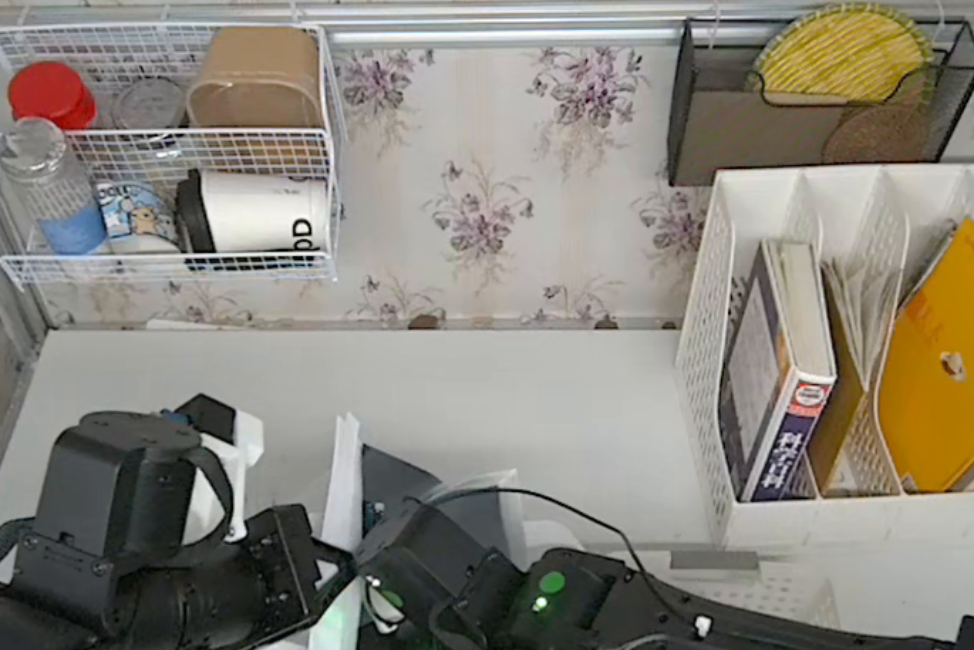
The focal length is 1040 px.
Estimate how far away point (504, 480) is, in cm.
85.2
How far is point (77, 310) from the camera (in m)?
1.245
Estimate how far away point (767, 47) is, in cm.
94.8
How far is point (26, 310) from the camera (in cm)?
121.4
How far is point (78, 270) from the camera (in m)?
0.975
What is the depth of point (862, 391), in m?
0.859
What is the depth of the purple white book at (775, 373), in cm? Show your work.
Actual size ≈ 24.2 cm
Edges: (775, 241), (775, 505)
Apparent size = 505 - 241 = 264 px
Depth = focal length × actual size / apparent size = 1040 × 24.2 / 264 = 95.3 cm
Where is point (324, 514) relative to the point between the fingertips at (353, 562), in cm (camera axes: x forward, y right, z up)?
0.3, -1.9, 3.1
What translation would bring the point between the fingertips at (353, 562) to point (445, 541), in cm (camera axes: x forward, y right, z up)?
-4.3, 6.1, 1.9
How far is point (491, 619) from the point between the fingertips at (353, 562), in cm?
10.2
